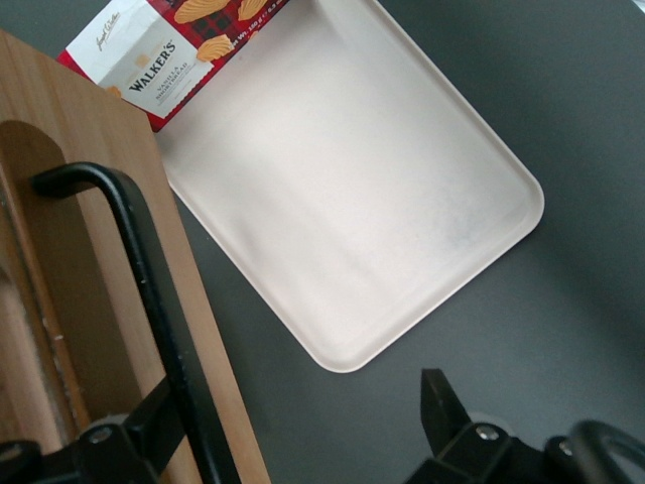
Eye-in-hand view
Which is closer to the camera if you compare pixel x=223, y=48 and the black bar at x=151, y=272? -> The black bar at x=151, y=272.
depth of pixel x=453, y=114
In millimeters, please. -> About 364 mm.
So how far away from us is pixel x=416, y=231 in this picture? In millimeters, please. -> About 373 mm.
